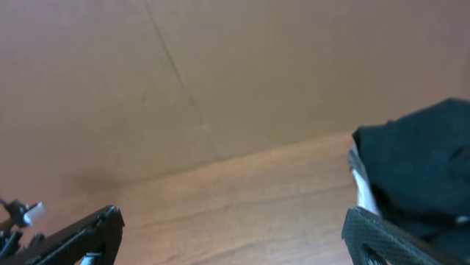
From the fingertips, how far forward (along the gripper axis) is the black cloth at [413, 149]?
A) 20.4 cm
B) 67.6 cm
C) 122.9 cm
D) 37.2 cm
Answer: A
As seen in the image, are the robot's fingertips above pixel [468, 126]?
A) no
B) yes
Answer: A
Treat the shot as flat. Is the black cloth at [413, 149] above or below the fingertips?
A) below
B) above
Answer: B
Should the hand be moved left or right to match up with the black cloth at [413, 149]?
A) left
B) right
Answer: B
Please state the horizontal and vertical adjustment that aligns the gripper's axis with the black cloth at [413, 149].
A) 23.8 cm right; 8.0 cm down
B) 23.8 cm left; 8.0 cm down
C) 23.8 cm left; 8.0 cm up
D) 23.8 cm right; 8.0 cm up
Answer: A
